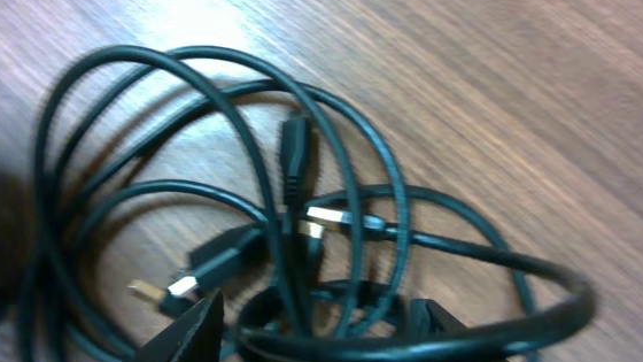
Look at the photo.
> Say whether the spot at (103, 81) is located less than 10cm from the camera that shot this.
no
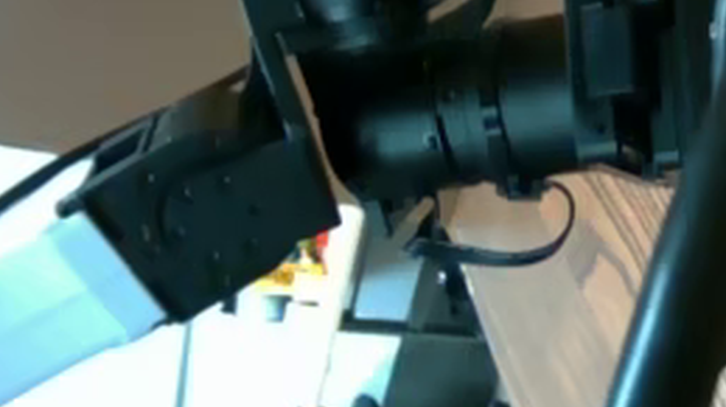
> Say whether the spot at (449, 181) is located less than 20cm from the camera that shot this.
no
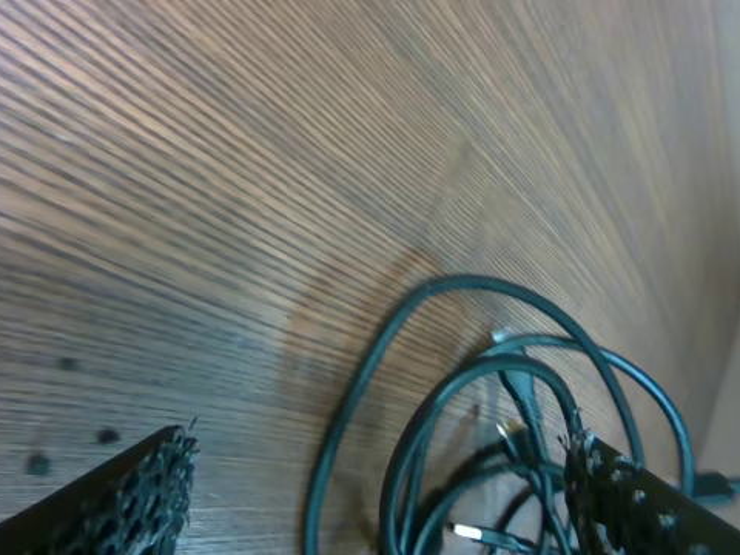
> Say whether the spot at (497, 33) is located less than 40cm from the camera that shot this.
yes
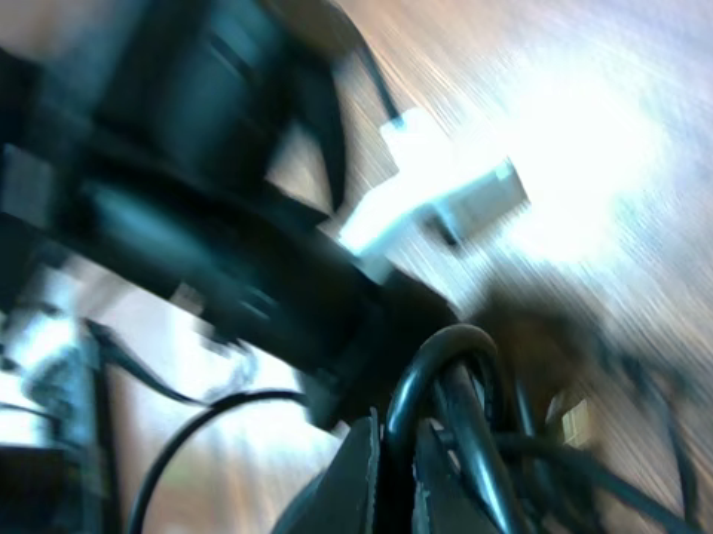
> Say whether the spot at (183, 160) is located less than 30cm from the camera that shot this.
yes
